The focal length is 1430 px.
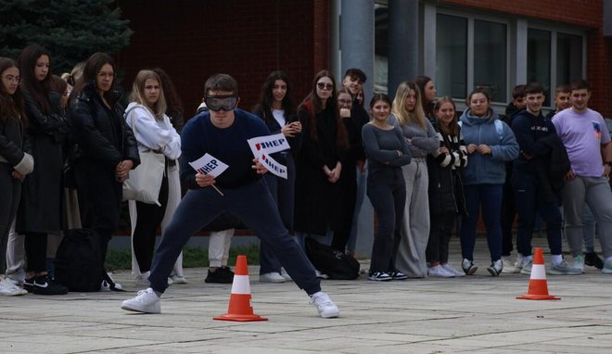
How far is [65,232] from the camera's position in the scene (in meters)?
12.4

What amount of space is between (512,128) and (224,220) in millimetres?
3671

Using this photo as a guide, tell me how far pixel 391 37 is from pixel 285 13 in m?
2.80

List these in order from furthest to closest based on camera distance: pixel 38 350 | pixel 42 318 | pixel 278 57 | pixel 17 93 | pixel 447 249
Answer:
pixel 278 57
pixel 447 249
pixel 17 93
pixel 42 318
pixel 38 350

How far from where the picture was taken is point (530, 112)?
15.2 metres

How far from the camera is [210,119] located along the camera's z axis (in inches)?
387

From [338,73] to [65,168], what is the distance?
8.74m

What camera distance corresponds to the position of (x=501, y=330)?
8.98 m

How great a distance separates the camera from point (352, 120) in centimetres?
1423

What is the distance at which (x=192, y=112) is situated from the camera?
21.2 m

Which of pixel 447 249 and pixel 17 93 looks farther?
pixel 447 249

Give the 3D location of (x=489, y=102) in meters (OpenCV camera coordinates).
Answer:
(1.94, -0.79, 15.12)

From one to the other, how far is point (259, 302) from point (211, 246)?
2.50 m

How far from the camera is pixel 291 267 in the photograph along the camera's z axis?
975cm

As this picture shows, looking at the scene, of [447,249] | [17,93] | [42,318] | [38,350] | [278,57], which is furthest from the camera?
[278,57]

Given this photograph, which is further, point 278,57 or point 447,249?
point 278,57

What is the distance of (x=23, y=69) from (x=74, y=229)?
141cm

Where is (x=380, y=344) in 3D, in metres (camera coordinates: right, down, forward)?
(0.43, 0.96, 8.16)

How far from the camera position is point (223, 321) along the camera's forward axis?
372 inches

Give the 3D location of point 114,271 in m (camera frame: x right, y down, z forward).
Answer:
(-2.03, 1.00, 15.12)

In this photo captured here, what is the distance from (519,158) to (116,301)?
569 cm

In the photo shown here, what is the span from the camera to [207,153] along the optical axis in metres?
9.69

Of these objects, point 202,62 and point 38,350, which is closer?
point 38,350
